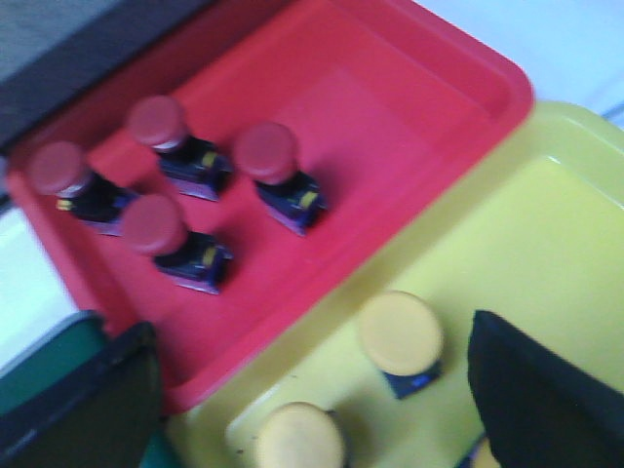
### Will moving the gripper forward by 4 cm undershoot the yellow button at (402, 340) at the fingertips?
yep

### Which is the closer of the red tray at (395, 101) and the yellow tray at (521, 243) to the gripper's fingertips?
the yellow tray

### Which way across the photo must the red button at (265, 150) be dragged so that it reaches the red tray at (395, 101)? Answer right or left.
right

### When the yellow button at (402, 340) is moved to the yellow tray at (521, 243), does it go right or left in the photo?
right

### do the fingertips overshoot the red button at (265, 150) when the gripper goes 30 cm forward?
yep

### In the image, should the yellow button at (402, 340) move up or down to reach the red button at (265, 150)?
up

